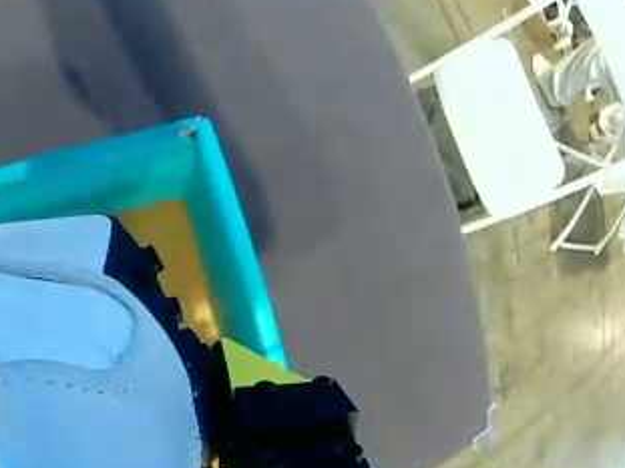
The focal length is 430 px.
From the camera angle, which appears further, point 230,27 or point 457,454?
point 457,454

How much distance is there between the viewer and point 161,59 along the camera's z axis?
12.23 inches

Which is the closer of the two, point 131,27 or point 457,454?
point 131,27

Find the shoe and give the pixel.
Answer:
(5, 370)

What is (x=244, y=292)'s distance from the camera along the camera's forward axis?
18.8 cm

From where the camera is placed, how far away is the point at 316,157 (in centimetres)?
34.9

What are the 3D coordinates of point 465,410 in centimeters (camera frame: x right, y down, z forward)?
(16.6, 17.9, 39.1)

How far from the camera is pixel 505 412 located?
1.419m

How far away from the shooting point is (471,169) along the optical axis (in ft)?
2.813

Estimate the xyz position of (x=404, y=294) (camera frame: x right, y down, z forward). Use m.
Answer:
(0.084, 0.053, 0.370)

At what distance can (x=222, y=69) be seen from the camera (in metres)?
0.327

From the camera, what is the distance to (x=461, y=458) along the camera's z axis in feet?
4.413

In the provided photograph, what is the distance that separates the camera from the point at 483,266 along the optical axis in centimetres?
139.8

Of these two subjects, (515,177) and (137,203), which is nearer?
(137,203)

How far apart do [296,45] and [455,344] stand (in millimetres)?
313

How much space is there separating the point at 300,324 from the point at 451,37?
1.483m

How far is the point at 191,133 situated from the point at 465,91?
857 mm

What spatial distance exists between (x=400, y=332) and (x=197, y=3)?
1.117ft
